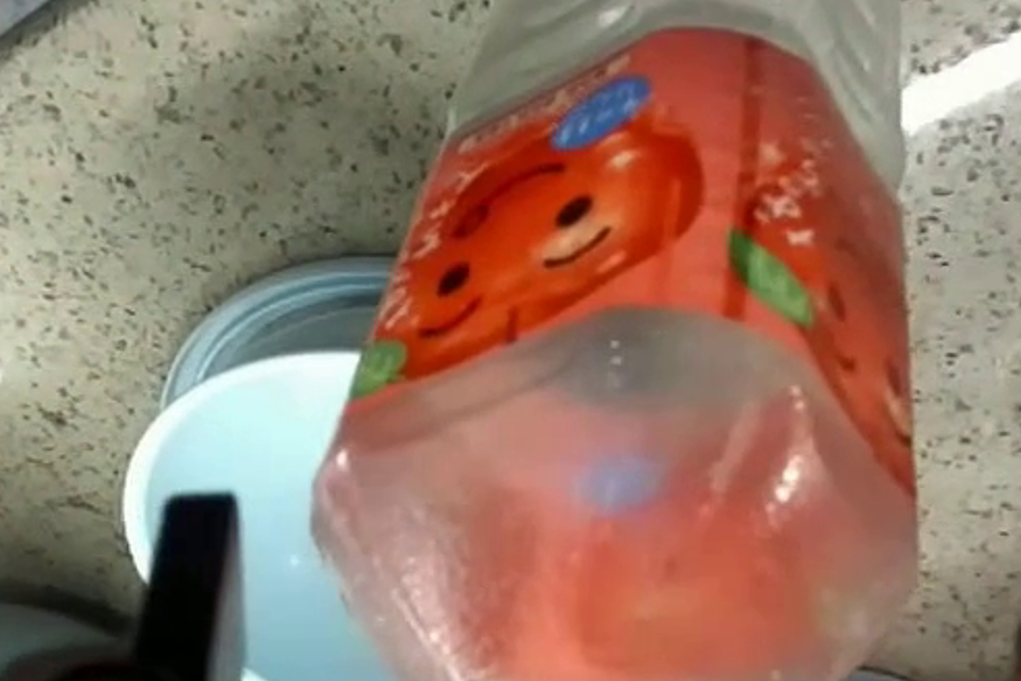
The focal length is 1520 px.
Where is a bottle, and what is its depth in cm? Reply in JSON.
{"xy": [613, 484], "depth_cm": 21.3}
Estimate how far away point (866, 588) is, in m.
0.225
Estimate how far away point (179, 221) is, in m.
0.524
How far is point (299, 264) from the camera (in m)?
0.525
